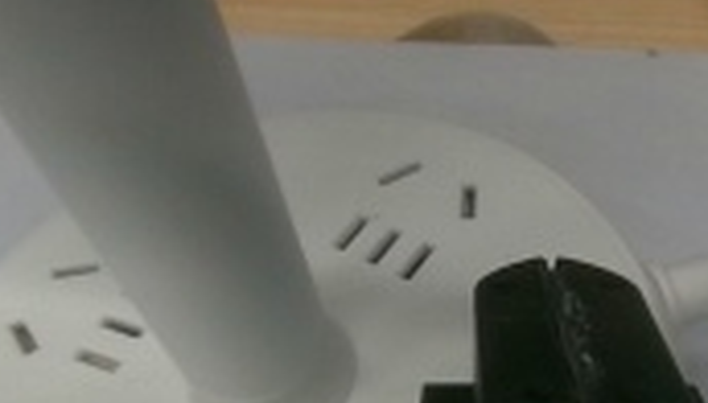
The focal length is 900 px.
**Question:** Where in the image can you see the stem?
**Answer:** x=100, y=63

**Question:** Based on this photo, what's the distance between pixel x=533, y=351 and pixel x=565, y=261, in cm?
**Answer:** Around 2.2 cm

